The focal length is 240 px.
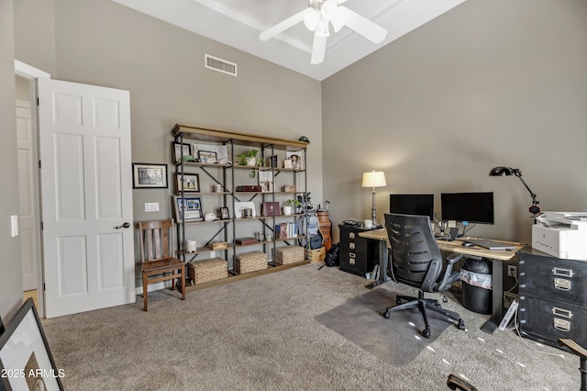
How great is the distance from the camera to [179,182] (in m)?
3.38

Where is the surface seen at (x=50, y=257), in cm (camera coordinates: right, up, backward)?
(-253, -65, -254)

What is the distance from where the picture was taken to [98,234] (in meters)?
2.75

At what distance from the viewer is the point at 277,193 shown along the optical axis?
435 centimetres

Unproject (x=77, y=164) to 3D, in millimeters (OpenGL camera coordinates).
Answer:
(-2359, 336, -2660)

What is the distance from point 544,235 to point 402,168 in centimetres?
193

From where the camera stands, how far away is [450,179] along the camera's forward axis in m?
3.29

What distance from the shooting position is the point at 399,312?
8.57ft

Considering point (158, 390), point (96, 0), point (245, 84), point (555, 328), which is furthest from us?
point (245, 84)

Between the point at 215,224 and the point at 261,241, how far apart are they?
0.78 metres

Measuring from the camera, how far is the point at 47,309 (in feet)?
8.26

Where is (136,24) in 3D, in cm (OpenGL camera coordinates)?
(-209, 227, -323)

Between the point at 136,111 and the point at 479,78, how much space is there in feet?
14.4

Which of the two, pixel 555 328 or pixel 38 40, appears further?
pixel 38 40

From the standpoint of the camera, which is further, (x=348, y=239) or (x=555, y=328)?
(x=348, y=239)

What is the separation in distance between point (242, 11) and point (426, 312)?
435 centimetres

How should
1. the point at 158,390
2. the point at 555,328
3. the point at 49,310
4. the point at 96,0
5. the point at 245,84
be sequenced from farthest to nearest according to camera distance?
the point at 245,84, the point at 96,0, the point at 49,310, the point at 555,328, the point at 158,390

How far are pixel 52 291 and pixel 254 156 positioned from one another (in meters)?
2.87

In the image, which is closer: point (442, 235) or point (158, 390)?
point (158, 390)

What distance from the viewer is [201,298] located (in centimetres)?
301

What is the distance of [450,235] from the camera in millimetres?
2854

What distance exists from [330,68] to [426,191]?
2.95 metres

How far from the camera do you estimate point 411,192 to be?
3729 millimetres
